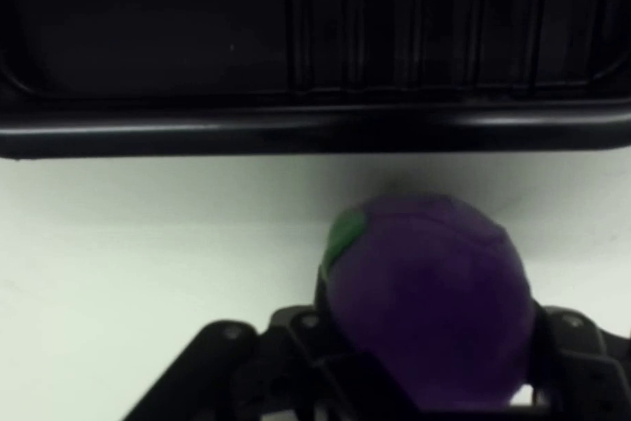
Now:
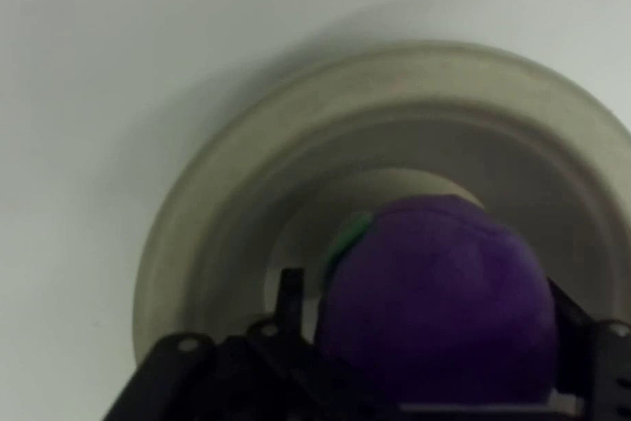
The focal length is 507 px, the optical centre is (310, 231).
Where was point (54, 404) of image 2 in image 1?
out of view
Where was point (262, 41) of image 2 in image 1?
hidden
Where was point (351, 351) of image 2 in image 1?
moved
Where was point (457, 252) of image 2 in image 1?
moved
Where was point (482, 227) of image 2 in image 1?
moved
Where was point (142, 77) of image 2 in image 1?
hidden
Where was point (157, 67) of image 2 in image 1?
hidden
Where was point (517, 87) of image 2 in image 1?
out of view
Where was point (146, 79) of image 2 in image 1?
hidden
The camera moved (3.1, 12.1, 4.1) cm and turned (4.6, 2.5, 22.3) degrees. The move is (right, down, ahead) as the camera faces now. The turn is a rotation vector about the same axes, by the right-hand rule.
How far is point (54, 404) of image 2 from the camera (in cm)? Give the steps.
In image 1: out of view, so can't triangulate
Depth by eye ≈ 18.1 cm
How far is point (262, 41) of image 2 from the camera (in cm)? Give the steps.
In image 1: hidden, so can't triangulate
Depth by eye ≈ 15.8 cm
